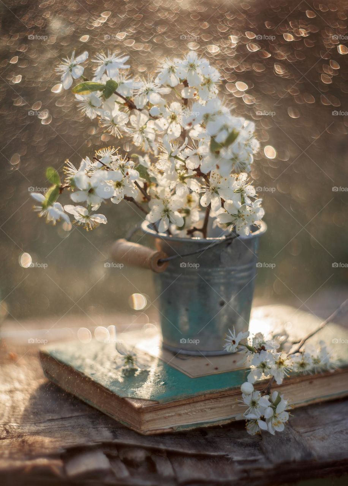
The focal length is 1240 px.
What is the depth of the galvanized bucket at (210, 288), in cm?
70.9
